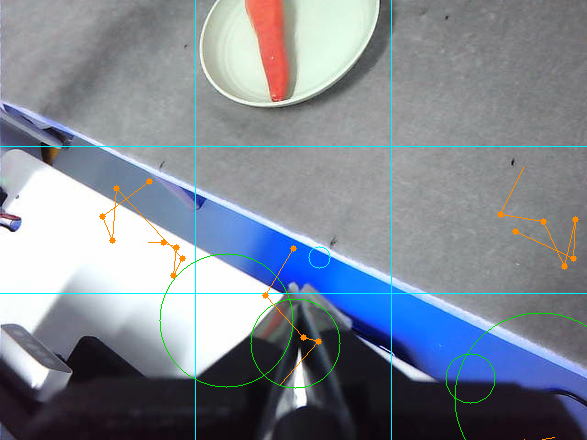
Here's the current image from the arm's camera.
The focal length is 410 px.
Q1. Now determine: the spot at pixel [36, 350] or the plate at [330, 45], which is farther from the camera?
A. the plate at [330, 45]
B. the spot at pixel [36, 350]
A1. A

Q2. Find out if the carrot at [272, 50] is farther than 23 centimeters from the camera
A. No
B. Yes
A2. B

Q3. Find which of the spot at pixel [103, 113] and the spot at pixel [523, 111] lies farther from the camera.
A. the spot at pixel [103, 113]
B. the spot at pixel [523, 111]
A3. A

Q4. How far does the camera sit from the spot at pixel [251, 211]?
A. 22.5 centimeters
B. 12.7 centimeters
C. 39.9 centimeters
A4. C

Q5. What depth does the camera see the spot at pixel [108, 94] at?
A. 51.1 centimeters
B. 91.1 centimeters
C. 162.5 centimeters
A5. A

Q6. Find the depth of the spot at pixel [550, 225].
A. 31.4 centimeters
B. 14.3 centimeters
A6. A

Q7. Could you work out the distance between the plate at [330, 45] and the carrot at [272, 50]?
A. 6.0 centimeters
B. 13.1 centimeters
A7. A

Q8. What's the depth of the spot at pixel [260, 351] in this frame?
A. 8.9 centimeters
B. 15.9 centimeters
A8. A

